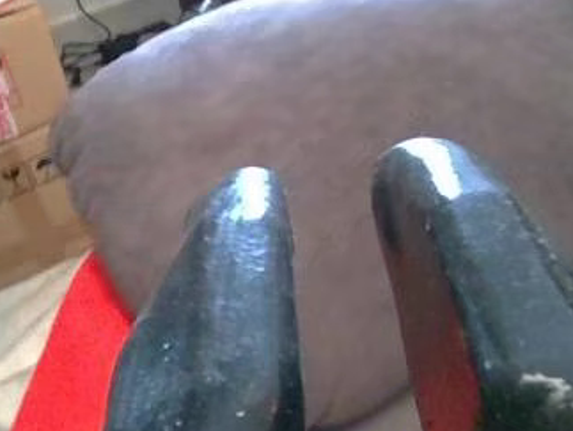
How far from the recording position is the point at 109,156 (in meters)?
0.395

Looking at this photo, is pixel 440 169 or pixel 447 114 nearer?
pixel 440 169

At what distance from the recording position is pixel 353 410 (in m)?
0.370

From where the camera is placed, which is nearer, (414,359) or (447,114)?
(414,359)

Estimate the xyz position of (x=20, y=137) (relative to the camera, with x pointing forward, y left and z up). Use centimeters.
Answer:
(107.3, 40.6, 11.9)

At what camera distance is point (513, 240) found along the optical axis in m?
0.069

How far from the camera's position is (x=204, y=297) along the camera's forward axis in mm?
65

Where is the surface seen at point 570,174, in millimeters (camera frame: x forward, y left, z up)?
(419, -164, 24)

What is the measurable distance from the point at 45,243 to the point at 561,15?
924mm

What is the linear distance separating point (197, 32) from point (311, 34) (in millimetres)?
74

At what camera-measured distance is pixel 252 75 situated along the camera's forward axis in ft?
1.328

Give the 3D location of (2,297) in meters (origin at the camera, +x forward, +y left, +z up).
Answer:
(1.155, 0.466, -0.133)

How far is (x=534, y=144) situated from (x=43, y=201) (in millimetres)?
895

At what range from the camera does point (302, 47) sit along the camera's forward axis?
423mm

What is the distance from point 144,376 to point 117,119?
359 mm

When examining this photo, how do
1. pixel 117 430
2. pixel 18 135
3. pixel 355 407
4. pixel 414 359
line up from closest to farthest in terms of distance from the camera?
1. pixel 117 430
2. pixel 414 359
3. pixel 355 407
4. pixel 18 135

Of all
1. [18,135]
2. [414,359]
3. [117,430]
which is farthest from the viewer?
[18,135]

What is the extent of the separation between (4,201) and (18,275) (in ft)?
0.453

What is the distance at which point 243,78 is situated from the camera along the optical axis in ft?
1.326

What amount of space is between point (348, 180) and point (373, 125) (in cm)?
3.8

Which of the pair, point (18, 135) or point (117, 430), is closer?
point (117, 430)

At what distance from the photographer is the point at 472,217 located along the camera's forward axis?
0.071 metres

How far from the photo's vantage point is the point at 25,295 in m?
1.153
